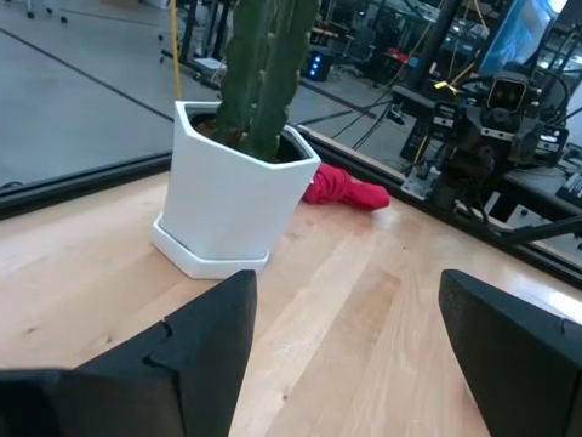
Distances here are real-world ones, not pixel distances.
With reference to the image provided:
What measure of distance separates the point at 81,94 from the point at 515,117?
3142 mm

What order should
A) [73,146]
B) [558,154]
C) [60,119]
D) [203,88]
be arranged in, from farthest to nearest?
[203,88], [60,119], [73,146], [558,154]

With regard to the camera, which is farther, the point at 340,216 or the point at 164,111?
the point at 164,111

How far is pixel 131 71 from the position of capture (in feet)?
12.372

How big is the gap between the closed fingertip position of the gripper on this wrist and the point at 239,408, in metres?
0.217

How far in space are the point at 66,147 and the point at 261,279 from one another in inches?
87.99

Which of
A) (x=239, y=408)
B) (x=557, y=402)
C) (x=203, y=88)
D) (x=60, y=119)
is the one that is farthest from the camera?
(x=203, y=88)

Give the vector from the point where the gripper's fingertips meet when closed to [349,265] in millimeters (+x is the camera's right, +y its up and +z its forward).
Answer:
(59, -40, 392)

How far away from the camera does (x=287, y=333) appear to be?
1.192 ft

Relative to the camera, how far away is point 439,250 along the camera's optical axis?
627 mm

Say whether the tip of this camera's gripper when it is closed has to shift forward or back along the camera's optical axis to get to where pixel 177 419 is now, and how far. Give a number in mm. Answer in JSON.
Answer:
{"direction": "back", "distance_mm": 47}

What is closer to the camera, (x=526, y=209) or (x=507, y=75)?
(x=507, y=75)

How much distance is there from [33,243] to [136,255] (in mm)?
85

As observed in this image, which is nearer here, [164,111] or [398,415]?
[398,415]

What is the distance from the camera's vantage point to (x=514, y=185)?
1.006 meters

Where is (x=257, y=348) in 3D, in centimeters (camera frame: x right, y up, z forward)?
(-2.8, -11.1, 33.6)

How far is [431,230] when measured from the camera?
0.692 m

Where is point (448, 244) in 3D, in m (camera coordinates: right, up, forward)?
(0.272, -0.045, 0.663)

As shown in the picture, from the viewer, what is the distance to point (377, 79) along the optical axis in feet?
16.926

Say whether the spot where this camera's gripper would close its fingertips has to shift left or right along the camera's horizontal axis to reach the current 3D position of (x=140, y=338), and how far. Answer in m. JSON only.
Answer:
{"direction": "left", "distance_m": 0.043}

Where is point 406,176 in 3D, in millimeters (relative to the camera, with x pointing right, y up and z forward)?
(263, 94, 874)

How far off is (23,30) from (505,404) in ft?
15.570

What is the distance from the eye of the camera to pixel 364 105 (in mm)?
4791

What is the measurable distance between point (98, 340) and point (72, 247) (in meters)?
0.116

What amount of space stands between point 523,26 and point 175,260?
3.856 feet

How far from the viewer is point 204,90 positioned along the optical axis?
4.083 metres

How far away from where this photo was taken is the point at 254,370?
31.5cm
